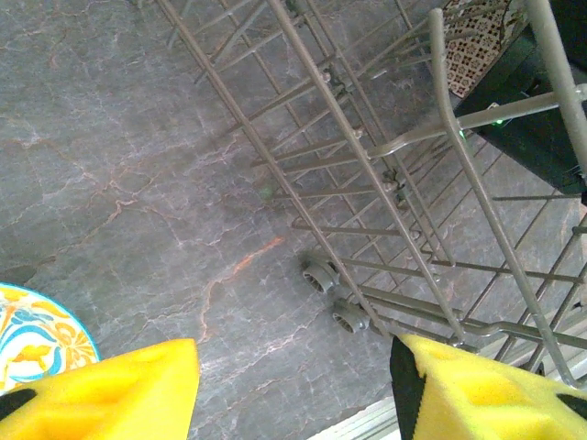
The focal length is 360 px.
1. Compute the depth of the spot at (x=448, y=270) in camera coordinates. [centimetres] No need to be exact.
The z-distance from the camera to the spot at (x=448, y=270) is 43 centimetres.
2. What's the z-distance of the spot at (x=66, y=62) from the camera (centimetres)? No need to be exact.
From where the picture was taken, the spot at (x=66, y=62) is about 25 centimetres away.
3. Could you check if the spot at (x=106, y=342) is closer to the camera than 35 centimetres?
Yes.
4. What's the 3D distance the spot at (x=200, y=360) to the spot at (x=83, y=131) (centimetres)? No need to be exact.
Straight-line distance, the spot at (x=200, y=360) to the spot at (x=83, y=131): 19 centimetres.
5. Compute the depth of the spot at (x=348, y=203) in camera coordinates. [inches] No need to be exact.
The spot at (x=348, y=203) lies at roughly 14 inches from the camera.
